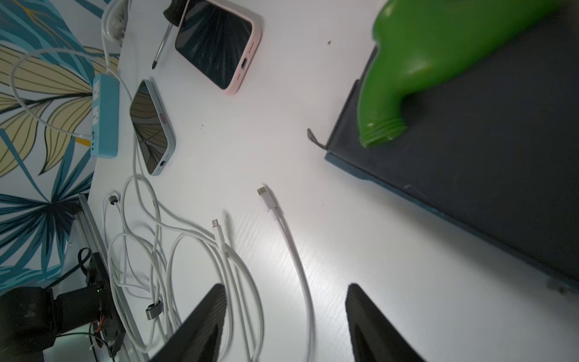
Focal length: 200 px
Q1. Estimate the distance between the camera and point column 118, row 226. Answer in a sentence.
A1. The camera is 403mm from point column 118, row 226.

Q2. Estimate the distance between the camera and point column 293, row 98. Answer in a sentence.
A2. The camera is 189mm from point column 293, row 98.

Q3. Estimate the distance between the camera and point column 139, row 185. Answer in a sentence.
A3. The camera is 358mm from point column 139, row 185.

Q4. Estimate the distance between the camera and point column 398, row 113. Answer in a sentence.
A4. The camera is 90mm from point column 398, row 113.

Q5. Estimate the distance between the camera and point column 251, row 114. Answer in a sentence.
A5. The camera is 218mm from point column 251, row 114.

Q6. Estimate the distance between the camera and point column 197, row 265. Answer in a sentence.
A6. The camera is 258mm from point column 197, row 265.

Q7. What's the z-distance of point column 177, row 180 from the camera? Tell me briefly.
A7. Maybe 292mm.

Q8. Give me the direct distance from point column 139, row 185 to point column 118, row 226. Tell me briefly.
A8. roughly 115mm

